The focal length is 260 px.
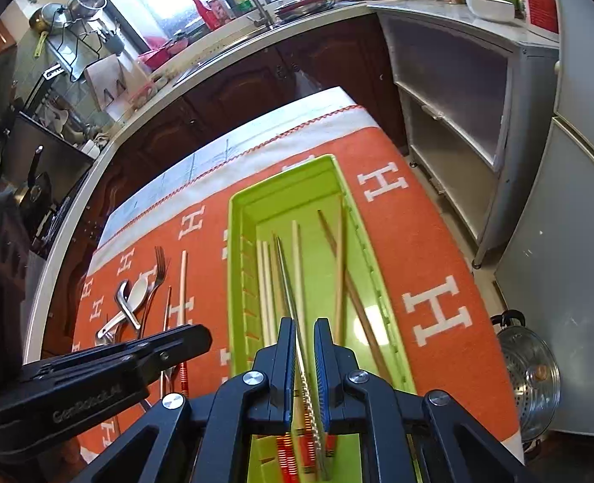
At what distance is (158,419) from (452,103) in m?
0.773

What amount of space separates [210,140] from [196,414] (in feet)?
3.370

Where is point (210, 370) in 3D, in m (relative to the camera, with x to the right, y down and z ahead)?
(-0.085, 0.123, 0.221)

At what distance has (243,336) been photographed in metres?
0.189

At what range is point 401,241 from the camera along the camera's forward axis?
21.9 centimetres

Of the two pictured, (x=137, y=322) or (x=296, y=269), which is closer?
(x=296, y=269)

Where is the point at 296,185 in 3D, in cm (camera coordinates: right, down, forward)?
(-0.1, -5.9, 27.0)

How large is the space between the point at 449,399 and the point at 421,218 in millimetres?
191

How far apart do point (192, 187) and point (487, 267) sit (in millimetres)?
909

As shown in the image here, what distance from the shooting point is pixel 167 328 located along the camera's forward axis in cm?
27.3

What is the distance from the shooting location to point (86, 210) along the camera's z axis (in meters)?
0.619

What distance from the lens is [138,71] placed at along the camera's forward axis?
3.210 ft

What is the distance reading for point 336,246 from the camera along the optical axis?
0.240 metres

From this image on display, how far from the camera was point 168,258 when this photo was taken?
342 millimetres

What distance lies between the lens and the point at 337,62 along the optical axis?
2.542ft

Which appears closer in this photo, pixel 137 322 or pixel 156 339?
pixel 156 339

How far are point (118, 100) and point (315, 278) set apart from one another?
52.35 inches

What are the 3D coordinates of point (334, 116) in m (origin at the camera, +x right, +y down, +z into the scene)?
(0.057, -0.195, 0.370)

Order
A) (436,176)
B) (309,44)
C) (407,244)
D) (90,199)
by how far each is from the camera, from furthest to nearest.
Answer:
(436,176)
(309,44)
(90,199)
(407,244)

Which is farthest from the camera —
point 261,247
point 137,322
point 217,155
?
point 217,155

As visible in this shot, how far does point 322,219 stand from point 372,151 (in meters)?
0.115

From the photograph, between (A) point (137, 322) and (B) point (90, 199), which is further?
(B) point (90, 199)

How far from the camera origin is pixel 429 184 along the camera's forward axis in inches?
38.98
